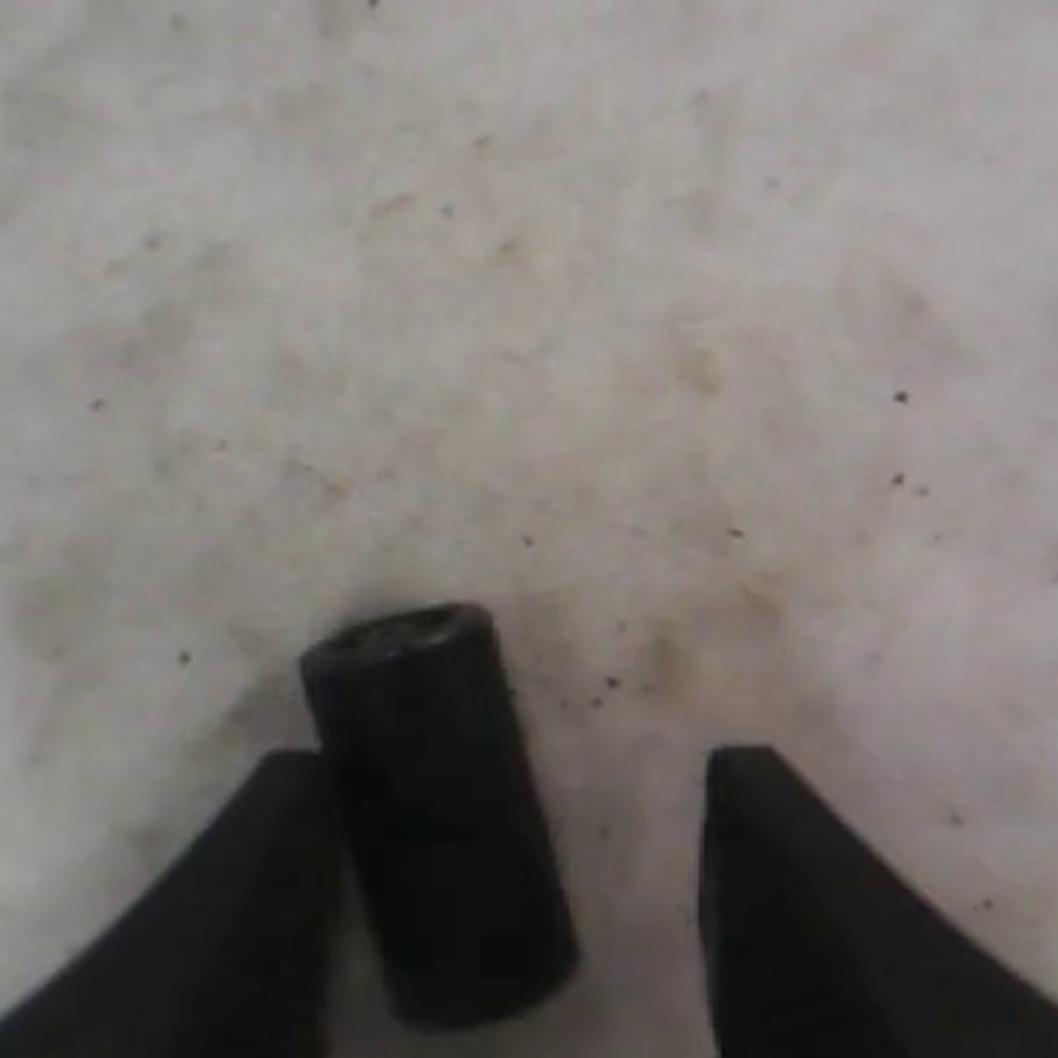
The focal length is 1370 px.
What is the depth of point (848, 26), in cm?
13.9
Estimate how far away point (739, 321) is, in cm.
13.7
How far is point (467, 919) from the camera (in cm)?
11.6
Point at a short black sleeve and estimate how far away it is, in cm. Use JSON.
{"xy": [436, 809], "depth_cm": 11.5}
